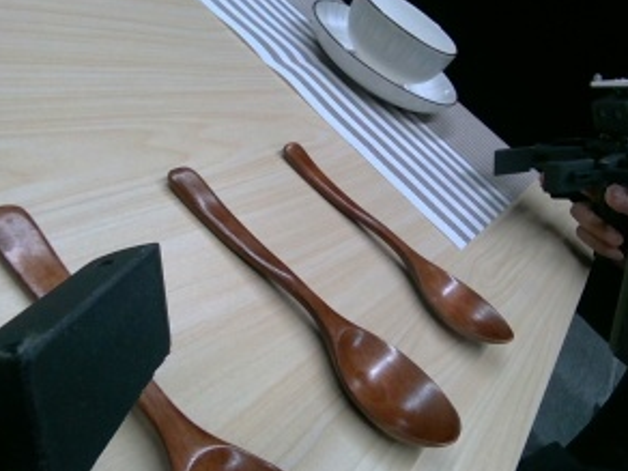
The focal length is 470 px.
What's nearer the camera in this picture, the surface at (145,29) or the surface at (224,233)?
surface at (224,233)

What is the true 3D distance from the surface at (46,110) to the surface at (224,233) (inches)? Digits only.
4.2

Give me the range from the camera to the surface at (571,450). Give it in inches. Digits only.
20.0

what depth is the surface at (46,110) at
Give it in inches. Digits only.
9.4

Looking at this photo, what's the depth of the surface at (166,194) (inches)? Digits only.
9.3

